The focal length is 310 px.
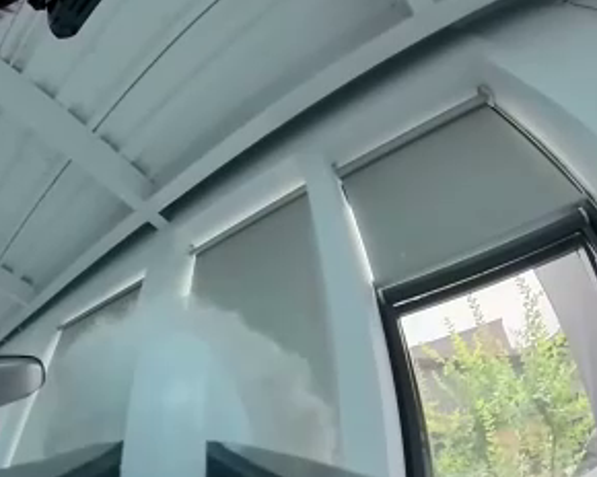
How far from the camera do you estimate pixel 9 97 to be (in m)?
1.068

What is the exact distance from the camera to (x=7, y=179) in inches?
58.08

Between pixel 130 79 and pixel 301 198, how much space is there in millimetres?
1034

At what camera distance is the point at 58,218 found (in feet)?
5.844

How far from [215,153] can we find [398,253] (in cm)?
95.2

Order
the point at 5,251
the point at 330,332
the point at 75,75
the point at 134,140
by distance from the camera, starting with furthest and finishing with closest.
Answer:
the point at 5,251
the point at 134,140
the point at 75,75
the point at 330,332

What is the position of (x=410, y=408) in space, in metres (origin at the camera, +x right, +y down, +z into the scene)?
(0.330, 0.439, 0.809)

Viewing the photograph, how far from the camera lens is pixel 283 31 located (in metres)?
1.351

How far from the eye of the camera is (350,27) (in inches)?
54.42

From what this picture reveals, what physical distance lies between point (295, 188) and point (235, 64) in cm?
65.4

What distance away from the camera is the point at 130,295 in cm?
185.7

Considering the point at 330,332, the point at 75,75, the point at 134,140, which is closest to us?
the point at 330,332

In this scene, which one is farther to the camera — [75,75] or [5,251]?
[5,251]

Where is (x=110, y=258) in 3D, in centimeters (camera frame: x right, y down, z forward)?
(-138.4, 12.2, 202.8)

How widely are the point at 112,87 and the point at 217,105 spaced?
1.812 ft

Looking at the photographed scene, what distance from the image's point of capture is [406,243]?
111.3 centimetres

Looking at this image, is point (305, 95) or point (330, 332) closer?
point (330, 332)

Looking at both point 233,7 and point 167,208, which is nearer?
point 233,7

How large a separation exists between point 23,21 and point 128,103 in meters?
0.695

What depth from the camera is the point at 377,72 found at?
57.77 inches

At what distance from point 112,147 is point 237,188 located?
802 mm

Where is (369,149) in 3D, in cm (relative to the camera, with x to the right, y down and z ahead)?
(32.2, -39.3, 145.1)

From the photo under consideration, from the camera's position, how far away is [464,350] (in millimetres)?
898
